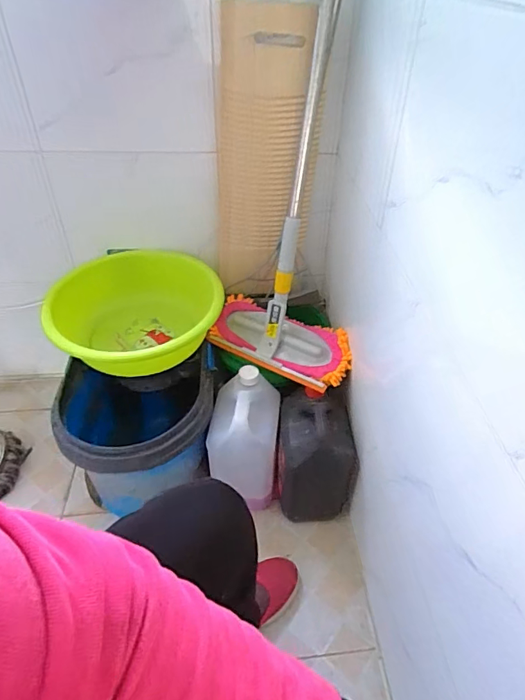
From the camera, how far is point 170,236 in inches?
42.85

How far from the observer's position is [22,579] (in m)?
0.231

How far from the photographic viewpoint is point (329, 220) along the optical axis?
1.012 m

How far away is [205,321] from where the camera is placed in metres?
0.879

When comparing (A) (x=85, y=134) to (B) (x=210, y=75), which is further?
(A) (x=85, y=134)

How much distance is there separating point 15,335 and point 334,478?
88.3 centimetres

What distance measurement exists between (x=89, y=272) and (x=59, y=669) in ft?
2.960

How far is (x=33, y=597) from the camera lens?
231 mm

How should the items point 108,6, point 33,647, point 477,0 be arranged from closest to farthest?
point 33,647
point 477,0
point 108,6

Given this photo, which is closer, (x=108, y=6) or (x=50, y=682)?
(x=50, y=682)

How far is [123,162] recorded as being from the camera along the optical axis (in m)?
0.940

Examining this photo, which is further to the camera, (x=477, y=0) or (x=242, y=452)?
(x=242, y=452)

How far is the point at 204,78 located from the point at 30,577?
0.806 metres

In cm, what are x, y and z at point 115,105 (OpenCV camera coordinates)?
(-27.4, -46.2, 86.8)

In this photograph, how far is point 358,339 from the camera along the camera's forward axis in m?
0.977

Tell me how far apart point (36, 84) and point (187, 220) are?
372mm

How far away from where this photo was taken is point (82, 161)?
94.7 centimetres

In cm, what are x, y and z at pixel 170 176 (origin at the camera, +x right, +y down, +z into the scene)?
(-18.9, -36.2, 95.9)

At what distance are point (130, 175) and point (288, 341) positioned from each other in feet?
1.567

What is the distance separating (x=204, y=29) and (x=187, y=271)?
0.447 metres

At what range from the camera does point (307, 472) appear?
0.862 m

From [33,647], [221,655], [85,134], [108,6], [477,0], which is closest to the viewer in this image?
[33,647]

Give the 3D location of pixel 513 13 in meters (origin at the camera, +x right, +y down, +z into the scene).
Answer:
(0.346, -0.466, 0.604)
